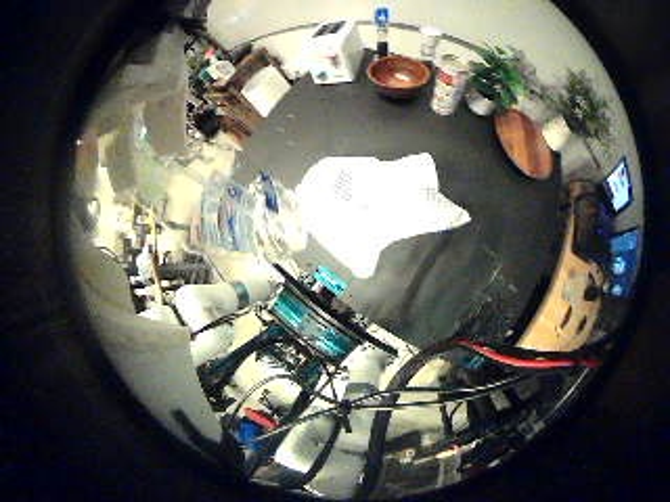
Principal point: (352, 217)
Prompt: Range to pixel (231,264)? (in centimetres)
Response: approx. 130.6 cm

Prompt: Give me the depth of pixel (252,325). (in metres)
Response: approx. 1.211 m

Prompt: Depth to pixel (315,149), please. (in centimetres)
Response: approx. 45.1 cm

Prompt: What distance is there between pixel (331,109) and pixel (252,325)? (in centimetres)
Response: approx. 198.4 cm

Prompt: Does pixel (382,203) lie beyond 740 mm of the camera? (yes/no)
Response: no

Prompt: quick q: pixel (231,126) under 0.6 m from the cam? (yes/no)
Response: no

